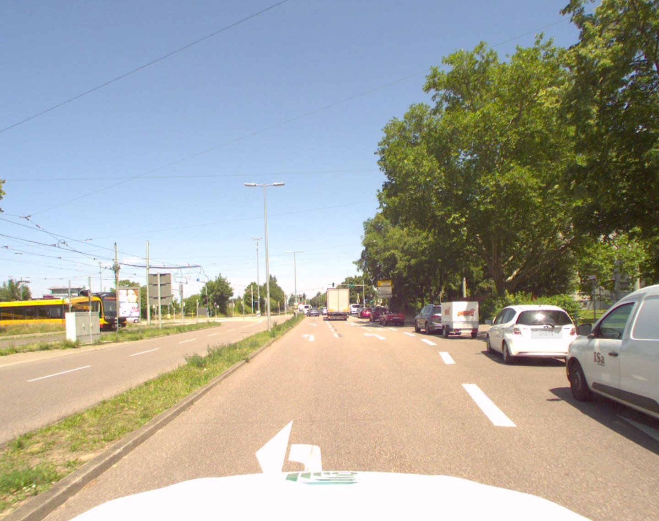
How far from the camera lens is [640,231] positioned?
17.8 m

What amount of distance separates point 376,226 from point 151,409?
193 ft

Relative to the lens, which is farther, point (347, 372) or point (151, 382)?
point (347, 372)

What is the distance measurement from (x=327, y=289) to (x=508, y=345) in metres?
40.5

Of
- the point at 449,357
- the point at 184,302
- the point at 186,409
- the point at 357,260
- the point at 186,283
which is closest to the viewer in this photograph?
the point at 186,409

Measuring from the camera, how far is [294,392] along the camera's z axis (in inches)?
307

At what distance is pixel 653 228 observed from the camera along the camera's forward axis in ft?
57.9

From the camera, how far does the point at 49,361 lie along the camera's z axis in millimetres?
15541

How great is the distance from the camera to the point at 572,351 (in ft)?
23.3

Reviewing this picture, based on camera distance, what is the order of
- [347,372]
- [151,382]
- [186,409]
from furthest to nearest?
[347,372] > [151,382] > [186,409]

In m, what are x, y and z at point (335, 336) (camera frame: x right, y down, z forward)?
(0.26, 3.97, 22.91)

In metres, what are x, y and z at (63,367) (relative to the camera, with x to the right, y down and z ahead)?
(-8.35, 3.31, 13.39)

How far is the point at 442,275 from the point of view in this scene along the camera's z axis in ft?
164

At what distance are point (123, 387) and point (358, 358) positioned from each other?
6419 millimetres

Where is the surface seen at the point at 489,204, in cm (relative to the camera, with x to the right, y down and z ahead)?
(1017, -339, 2914)

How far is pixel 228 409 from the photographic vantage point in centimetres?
657

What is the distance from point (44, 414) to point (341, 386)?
196 inches

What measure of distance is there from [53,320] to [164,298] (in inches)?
852

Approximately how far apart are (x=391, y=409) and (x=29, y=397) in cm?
702

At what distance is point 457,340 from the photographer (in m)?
19.2

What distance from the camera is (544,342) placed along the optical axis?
1072cm

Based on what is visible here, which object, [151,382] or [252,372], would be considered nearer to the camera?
[151,382]

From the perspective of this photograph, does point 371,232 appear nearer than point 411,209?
No
